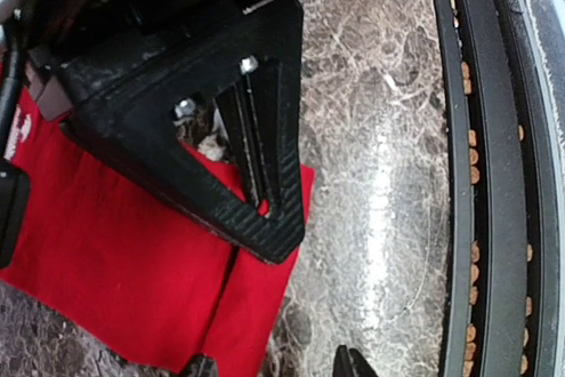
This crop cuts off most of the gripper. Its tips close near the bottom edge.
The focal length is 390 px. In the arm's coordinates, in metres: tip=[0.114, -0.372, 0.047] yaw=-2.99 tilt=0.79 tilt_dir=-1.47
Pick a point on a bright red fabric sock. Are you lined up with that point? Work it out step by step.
Bright red fabric sock: at (105, 255)
Where the gripper would land if lowered vertically: (270, 352)
Offset right in the picture ~ -0.057 m
Offset up in the picture ~ 0.031 m
Picture right, in the arm's axes = (cos(yaw), sin(yaw)) = (cos(-2.99), sin(-2.99)) = (-0.989, -0.151)
Picture up, in the arm's axes = (-sin(yaw), cos(yaw)) = (0.151, -0.989)
Move = offset right * picture right + offset up * picture up = -0.057 * (-0.989, -0.151) + 0.031 * (0.151, -0.989) = (0.061, -0.022) m
Target = tip + move = (0.114, -0.372) + (0.061, -0.022) = (0.175, -0.394) m
Distance to move = sqrt(0.061**2 + (-0.022)**2) = 0.065 m
Lined up (within 0.02 m)? 0.065 >= 0.02, so no
